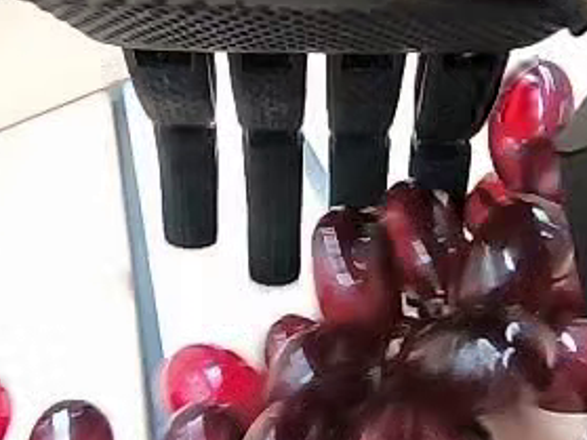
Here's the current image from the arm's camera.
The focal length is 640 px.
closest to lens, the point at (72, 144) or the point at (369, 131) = point at (369, 131)
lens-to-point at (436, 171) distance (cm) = 13.5
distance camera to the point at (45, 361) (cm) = 18.8
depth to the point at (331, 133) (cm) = 13.6
